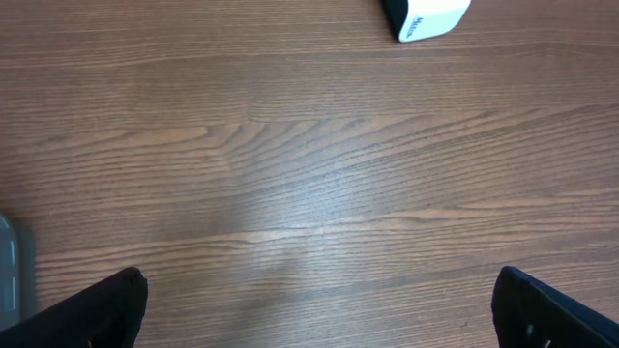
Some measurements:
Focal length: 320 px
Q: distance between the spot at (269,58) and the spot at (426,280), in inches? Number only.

12.7

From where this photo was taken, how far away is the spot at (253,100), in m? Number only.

0.371

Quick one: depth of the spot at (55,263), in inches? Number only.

12.1

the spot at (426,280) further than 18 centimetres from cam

Yes

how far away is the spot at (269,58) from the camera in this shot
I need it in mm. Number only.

385

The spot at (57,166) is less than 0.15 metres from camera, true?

No

